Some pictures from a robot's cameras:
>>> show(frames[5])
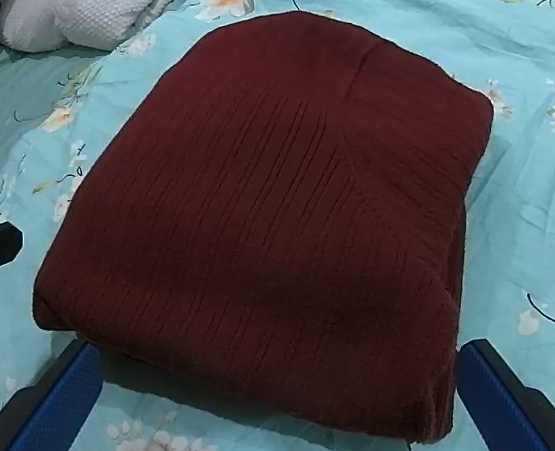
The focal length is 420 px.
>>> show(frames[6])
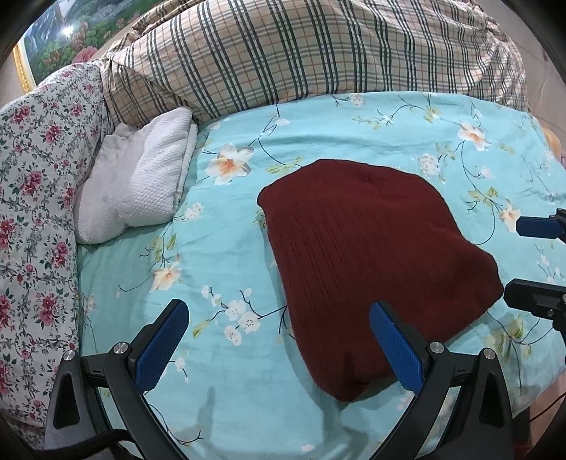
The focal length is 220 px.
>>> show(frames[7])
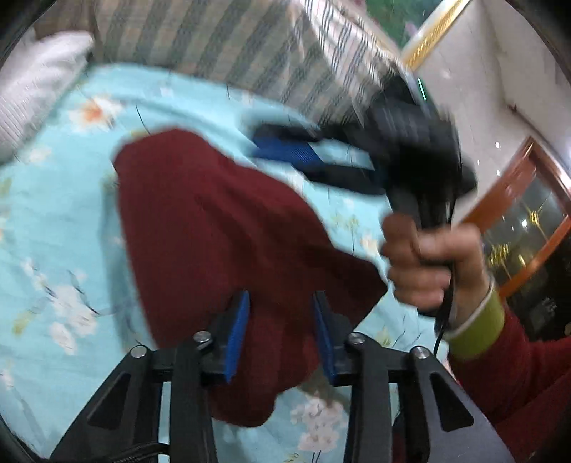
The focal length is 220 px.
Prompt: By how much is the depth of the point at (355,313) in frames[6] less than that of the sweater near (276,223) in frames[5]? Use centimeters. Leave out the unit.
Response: 3.5

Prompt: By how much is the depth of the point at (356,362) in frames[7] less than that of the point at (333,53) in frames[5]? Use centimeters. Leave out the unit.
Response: 21.1

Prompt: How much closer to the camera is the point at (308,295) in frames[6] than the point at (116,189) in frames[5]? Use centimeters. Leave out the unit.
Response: 4.2

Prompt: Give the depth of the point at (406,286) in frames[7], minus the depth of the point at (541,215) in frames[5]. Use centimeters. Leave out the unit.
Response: -8.5

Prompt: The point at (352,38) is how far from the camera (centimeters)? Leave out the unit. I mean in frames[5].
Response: 28.3

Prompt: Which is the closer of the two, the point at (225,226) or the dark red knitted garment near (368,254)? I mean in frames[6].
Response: dark red knitted garment near (368,254)

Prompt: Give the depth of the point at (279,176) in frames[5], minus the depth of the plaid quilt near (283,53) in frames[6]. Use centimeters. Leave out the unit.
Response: -16.6

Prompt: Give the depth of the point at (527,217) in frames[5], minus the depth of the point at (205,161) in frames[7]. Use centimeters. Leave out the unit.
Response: 3.3

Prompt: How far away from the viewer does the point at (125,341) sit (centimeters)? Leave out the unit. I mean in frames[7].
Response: 12.0

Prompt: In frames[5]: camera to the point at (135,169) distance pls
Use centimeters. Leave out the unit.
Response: 22.5

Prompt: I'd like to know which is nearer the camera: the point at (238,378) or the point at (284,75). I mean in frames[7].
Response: point at (238,378)

